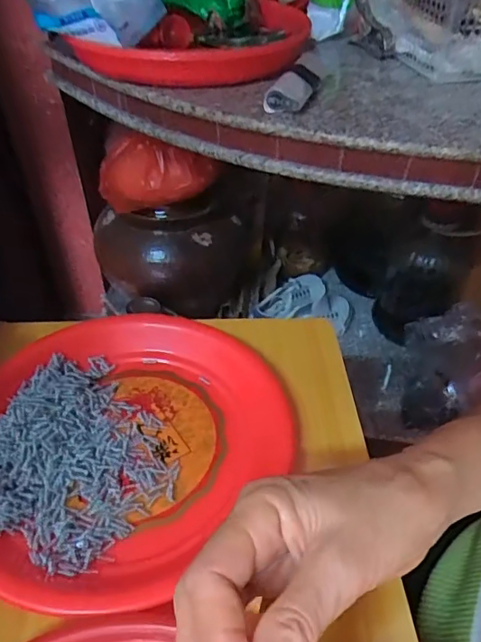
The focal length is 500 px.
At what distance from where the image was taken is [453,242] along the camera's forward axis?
2.921ft

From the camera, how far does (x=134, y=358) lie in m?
0.426

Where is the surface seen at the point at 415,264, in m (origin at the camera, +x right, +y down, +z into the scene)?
(0.328, -0.106, 0.941)

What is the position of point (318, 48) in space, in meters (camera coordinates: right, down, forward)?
(0.119, -0.417, 0.777)

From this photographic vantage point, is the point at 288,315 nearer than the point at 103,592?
No

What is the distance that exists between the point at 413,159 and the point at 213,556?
501mm

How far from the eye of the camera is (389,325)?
103.2cm

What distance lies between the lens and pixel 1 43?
0.841 m

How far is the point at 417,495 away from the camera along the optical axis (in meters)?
0.214

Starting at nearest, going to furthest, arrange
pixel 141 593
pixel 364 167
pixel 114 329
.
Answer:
pixel 141 593
pixel 114 329
pixel 364 167

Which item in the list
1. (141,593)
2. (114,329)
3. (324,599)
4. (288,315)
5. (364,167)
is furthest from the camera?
(288,315)

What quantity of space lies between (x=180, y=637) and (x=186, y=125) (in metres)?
0.582

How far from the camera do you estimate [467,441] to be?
10.14 inches

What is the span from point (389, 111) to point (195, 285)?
0.461m

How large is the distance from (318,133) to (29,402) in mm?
421

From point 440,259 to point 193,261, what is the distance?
454 millimetres

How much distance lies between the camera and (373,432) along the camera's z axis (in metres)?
0.897

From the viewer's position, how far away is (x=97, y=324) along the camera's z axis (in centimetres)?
42.5

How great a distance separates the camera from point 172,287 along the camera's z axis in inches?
36.02

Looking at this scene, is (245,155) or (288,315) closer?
(245,155)

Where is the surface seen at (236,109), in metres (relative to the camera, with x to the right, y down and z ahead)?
(-0.004, -0.254, 0.612)

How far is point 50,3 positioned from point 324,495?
2.182 feet

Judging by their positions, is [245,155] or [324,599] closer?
[324,599]
